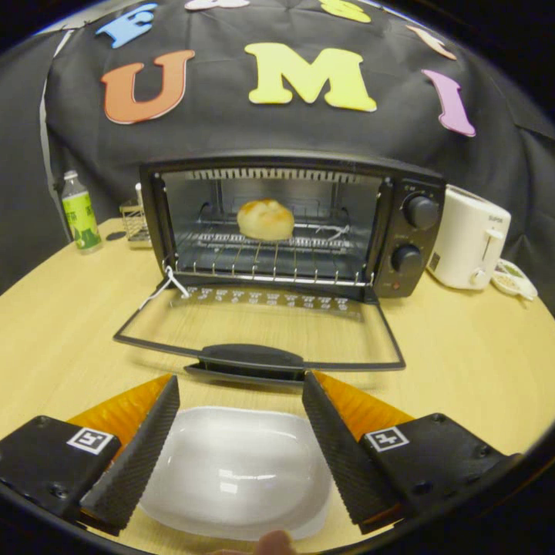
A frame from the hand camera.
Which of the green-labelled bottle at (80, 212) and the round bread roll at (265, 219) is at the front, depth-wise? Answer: round bread roll
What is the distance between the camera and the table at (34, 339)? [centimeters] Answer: 21.8
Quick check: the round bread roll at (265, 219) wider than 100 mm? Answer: no
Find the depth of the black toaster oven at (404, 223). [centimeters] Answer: 20.9
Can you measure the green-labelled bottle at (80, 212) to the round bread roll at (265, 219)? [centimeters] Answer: 37.1
